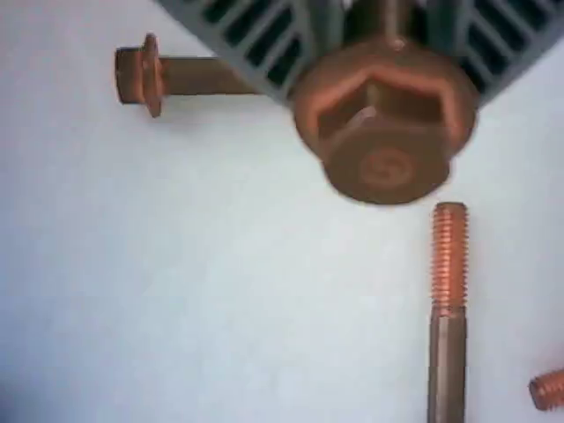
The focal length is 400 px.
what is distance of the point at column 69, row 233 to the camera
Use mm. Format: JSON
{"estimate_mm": 233}
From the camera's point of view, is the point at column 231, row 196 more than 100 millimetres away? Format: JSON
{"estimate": true}
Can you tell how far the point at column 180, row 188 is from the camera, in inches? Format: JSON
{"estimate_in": 9.0}
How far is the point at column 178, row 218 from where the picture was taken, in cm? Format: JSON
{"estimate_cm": 23.0}
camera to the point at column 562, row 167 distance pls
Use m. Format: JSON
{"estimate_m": 0.214}
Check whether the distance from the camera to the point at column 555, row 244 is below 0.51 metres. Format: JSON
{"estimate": true}
